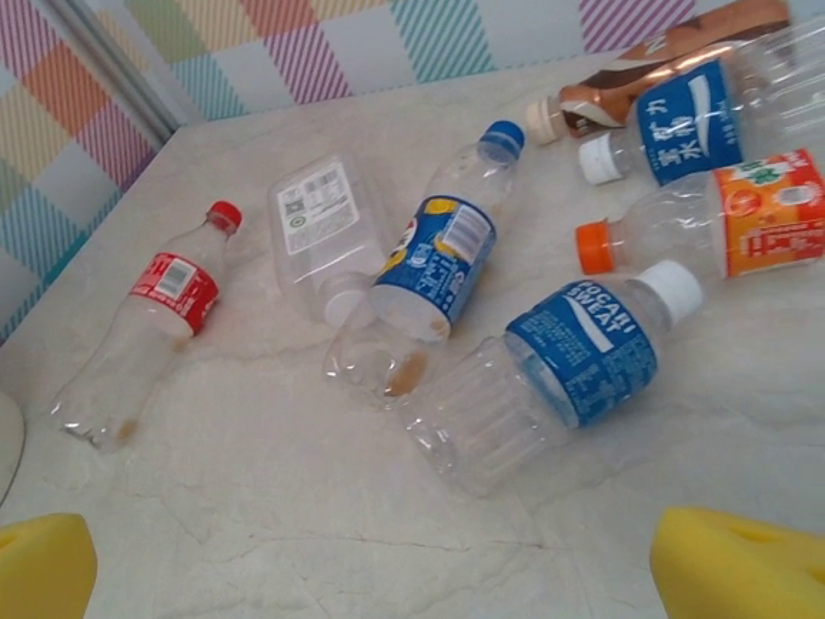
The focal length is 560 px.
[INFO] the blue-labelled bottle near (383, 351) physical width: 5.4 cm
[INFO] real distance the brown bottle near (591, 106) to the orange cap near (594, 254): 14.7 cm
